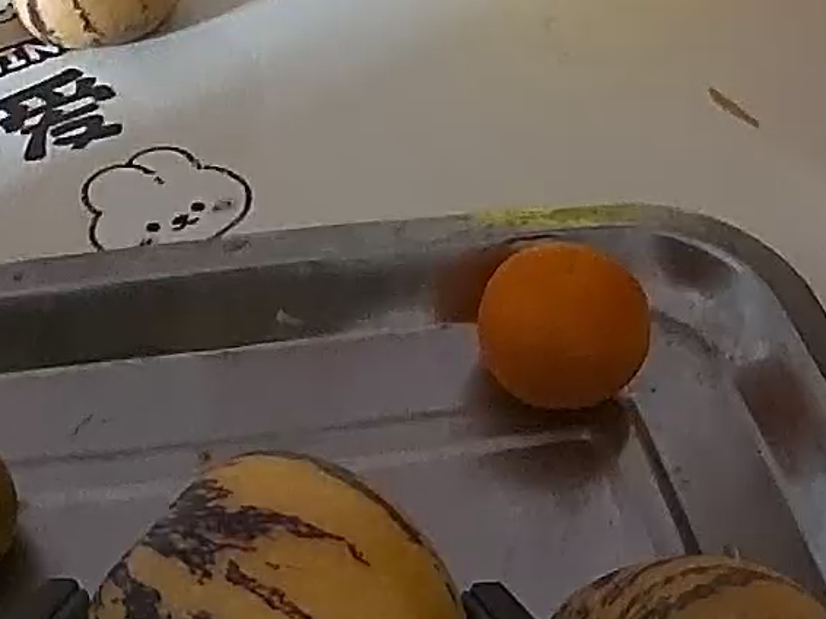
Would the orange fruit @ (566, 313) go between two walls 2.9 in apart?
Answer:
Yes.
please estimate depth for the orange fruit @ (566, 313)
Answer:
7.9 in.
